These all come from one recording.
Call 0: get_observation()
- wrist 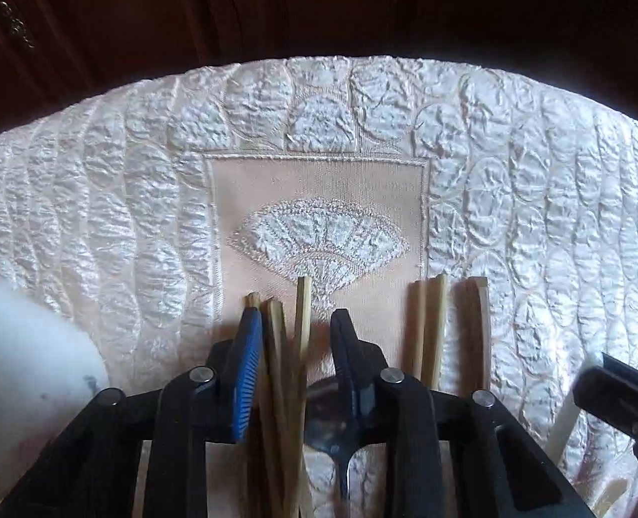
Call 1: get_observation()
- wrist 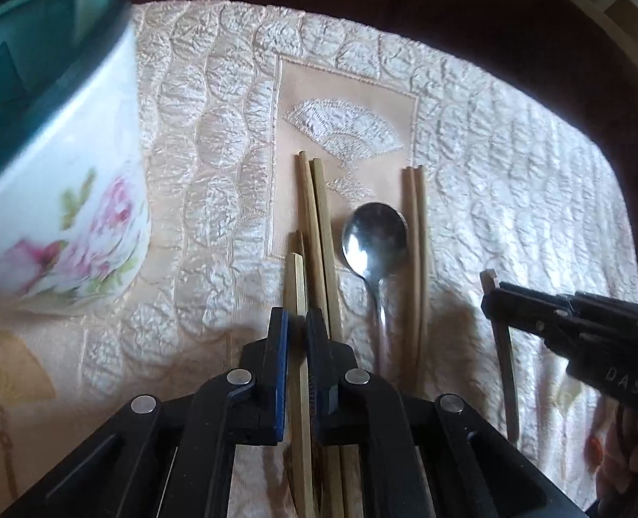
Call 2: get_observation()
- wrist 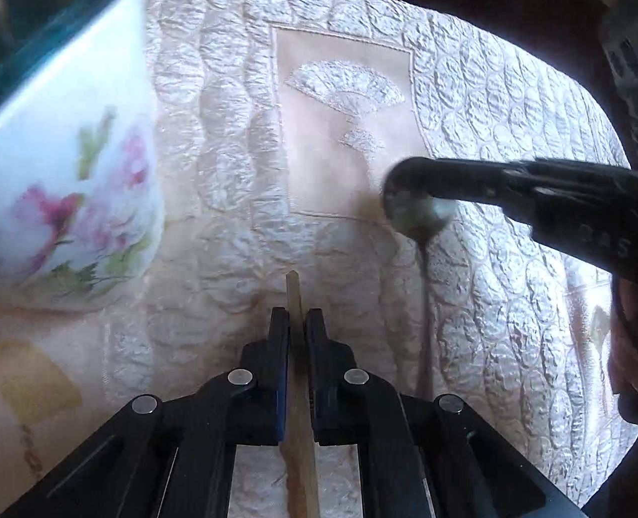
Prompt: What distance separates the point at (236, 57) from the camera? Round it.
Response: ~6 inches

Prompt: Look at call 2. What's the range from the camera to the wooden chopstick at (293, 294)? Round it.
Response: ~5 inches

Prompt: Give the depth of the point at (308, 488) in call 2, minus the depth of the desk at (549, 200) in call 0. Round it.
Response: -1 inch

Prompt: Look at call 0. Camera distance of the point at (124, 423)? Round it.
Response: ~2 inches

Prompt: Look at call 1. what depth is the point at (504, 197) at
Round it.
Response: ~9 inches

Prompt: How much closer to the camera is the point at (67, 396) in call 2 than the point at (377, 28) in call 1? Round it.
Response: 18 inches

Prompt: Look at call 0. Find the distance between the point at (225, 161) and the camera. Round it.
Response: ~5 inches

